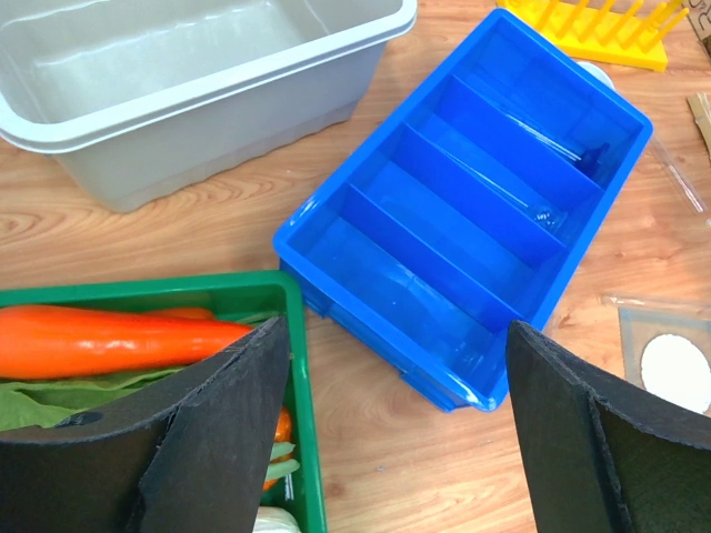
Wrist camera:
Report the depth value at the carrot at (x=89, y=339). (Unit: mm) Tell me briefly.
Along the camera's viewing axis, the carrot at (x=89, y=339) is 306 millimetres out.
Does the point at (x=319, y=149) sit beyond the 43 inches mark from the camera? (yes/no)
no
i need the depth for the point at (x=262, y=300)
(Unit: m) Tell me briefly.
The point at (x=262, y=300) has a depth from the camera of 0.375 metres.
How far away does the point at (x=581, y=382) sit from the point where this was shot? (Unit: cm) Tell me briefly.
Seen from the camera, the point at (x=581, y=382) lies at a depth of 9.1 centimetres.
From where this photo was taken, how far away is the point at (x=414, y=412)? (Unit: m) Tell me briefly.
The distance between the lens and the point at (x=414, y=412) is 0.400 metres.
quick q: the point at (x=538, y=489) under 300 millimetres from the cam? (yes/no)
yes
